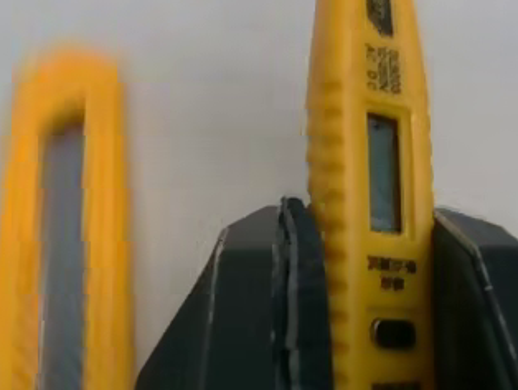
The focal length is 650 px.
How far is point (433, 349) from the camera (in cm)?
8.4
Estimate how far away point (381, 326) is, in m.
0.08
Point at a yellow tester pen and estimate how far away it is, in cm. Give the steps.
Position in the image: (367, 93)
Edge pixels: (311, 195), (431, 189)
Size in the image = √((431 − 311)² + (195 − 189)²) = 120 px
Actual size ≈ 1.7 cm
Depth = focal length × actual size ÷ size in the image = 650 × 1.7 ÷ 120 = 9.2 cm
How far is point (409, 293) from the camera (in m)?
0.09
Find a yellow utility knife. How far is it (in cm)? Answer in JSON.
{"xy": [70, 316], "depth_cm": 13.7}
